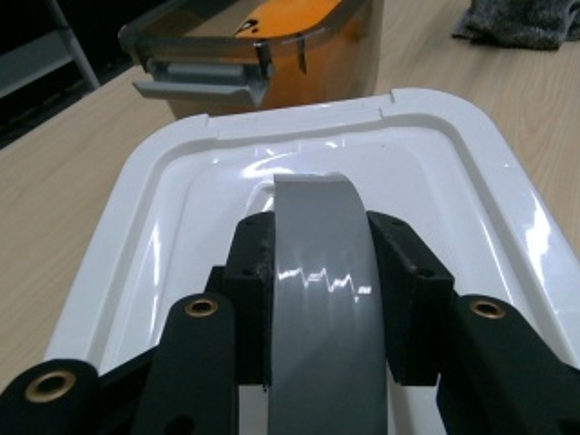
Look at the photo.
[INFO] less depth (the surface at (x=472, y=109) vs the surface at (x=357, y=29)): The surface at (x=472, y=109).
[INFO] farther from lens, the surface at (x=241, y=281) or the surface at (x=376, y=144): The surface at (x=376, y=144).
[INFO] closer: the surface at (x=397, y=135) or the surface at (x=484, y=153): The surface at (x=484, y=153).
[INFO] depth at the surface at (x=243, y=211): 16.1 cm.
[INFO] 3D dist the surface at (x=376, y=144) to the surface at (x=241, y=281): 12.1 cm.
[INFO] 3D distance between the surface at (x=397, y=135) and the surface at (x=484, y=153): 3.8 cm.
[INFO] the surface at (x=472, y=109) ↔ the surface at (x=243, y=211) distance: 11.0 cm.
